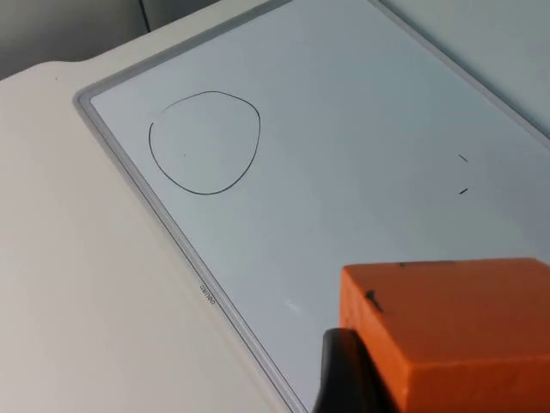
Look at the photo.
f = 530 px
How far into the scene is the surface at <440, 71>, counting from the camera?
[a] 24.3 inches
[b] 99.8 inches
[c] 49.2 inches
a
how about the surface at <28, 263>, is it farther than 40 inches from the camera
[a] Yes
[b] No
b
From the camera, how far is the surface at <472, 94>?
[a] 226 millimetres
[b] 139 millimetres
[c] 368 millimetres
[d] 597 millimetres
d
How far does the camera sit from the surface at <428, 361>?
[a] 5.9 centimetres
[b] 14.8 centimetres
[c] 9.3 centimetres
c
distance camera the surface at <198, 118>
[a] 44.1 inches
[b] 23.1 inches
b
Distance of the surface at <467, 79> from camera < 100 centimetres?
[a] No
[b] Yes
b
